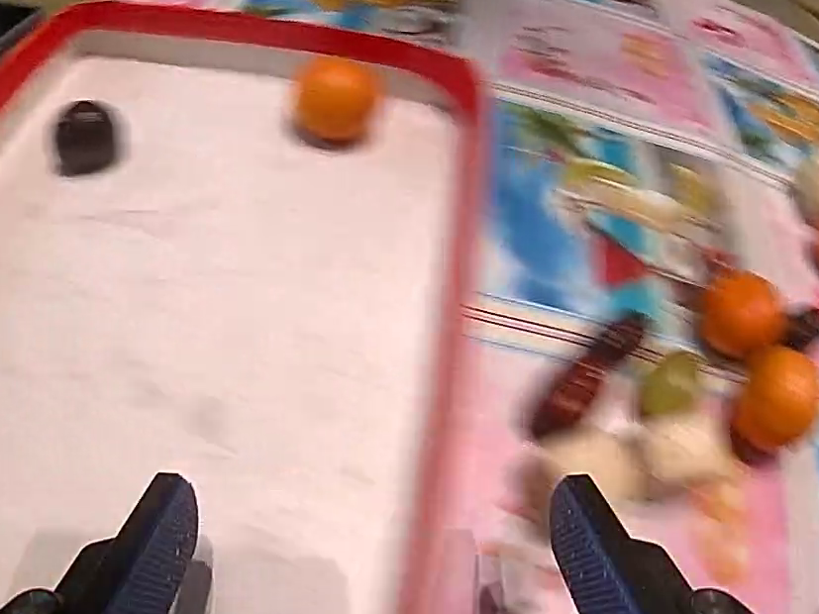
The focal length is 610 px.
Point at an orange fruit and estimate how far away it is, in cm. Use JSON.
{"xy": [337, 100], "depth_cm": 22.2}
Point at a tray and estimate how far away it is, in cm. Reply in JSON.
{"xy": [465, 207], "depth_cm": 20.4}
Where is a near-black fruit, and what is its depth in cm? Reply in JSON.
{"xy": [86, 135], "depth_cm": 20.5}
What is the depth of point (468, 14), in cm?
33.5
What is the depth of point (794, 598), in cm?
15.7
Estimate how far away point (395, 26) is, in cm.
31.5
